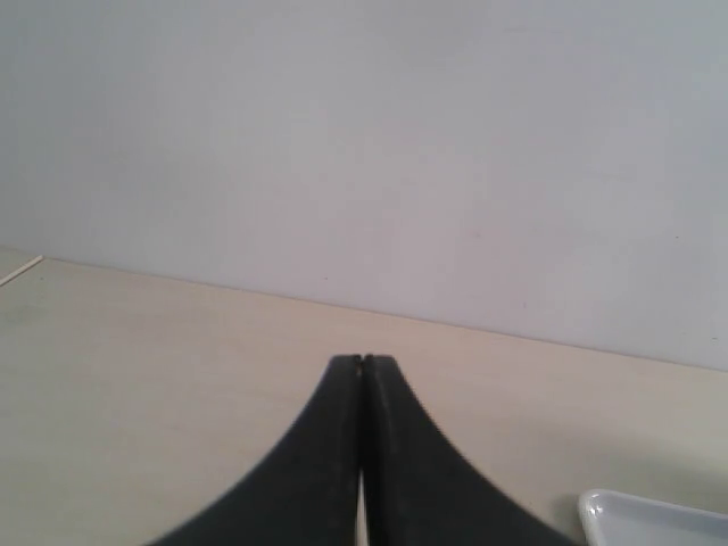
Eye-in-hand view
distance from camera to the spot at (593, 247)? I need it in m.
Answer:
0.675 metres
Find the distance between the white tray at pixel (655, 516) and the camera. I need it in m.
Answer:
0.445 metres
If I'm looking through this camera, how far away is the spot at (276, 203)? I need it in m.
Answer:
0.671 metres
